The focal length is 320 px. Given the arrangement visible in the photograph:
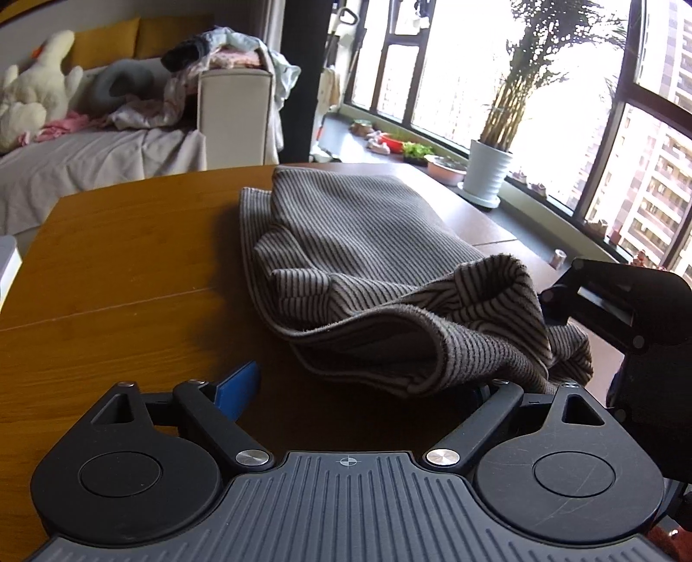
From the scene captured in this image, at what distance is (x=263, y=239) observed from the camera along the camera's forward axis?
23.0 cm

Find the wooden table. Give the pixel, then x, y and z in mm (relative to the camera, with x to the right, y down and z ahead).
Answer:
[130,267], at (-180, -15, 226)

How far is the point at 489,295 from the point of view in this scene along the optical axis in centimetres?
14.4

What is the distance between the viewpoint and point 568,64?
1.256 metres

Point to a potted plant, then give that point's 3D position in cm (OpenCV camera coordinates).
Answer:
(491, 174), at (90.4, -69.8, 179.6)

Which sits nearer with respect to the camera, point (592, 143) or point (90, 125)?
point (90, 125)

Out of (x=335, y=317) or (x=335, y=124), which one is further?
(x=335, y=124)

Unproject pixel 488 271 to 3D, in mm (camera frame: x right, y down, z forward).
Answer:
(67, -7, 144)

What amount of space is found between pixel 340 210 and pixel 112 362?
0.692ft

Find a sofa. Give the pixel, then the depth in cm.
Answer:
(109, 152), 73.3 cm

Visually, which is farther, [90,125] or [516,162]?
[516,162]

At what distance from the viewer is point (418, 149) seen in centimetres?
249.6

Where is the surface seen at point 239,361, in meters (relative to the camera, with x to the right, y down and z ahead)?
(-0.063, 0.045, 0.180)

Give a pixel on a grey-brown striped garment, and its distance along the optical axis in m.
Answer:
(368,242), 0.243 m

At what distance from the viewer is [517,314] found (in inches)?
5.32

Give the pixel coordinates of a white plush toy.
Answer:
[35, 100]

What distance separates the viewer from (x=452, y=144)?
8.076ft

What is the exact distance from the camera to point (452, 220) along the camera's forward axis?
0.393 m

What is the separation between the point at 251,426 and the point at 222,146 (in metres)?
0.991

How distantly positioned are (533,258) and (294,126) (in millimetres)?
1423

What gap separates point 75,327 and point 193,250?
12.3 cm

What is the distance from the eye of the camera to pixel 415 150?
2488 mm
